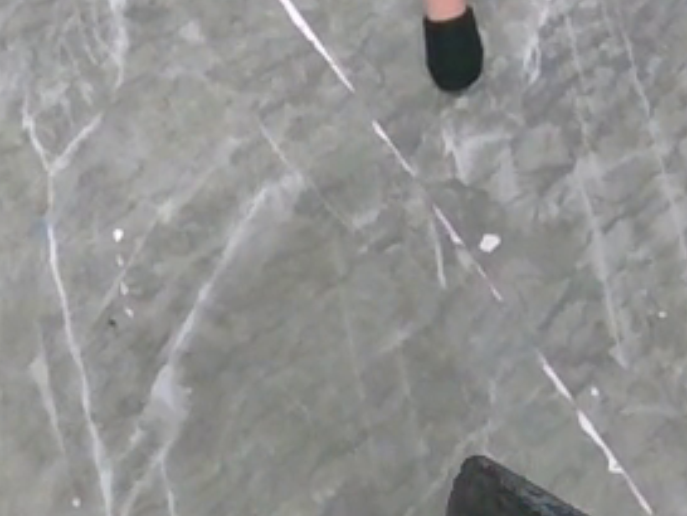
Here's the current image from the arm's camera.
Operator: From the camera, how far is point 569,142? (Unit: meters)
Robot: It's 0.405 meters away.
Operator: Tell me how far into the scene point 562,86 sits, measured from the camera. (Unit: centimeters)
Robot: The camera is 41.4 centimeters from point 562,86.
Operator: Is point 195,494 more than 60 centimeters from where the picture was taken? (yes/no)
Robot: No.
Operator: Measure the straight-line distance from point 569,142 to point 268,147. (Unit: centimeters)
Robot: About 10.6 centimeters, straight-line.
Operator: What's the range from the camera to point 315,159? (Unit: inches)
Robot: It's about 15.6 inches away.
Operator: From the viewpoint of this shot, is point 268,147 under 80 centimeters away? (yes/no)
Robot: Yes.
